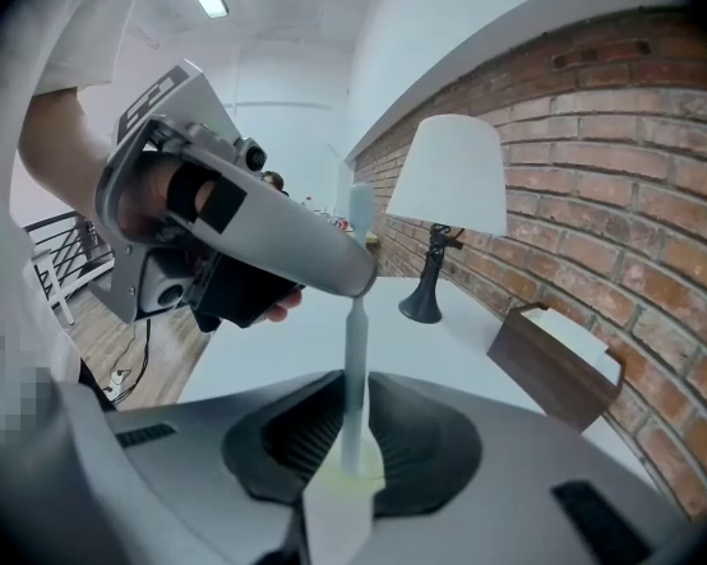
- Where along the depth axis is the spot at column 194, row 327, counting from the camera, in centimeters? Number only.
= 124.6
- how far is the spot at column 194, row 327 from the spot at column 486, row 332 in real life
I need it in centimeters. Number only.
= 178.7
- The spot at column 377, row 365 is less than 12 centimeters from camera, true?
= Nope.
